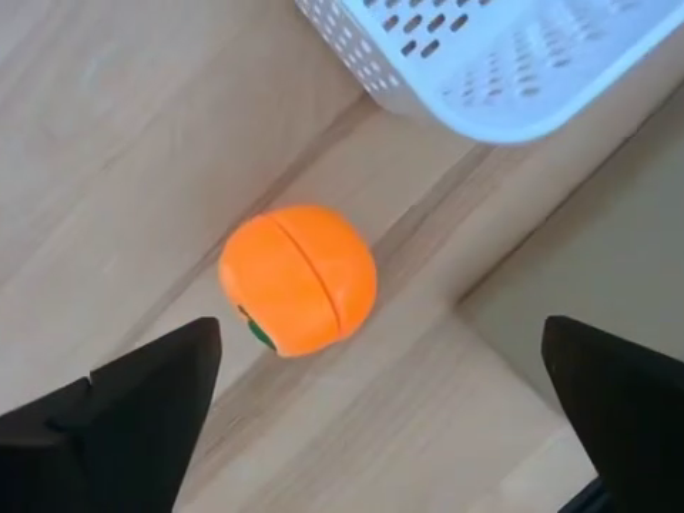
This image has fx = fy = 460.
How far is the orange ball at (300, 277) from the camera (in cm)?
15.5
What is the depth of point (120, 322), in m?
0.187
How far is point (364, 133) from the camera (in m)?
0.182
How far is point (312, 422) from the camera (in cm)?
21.3
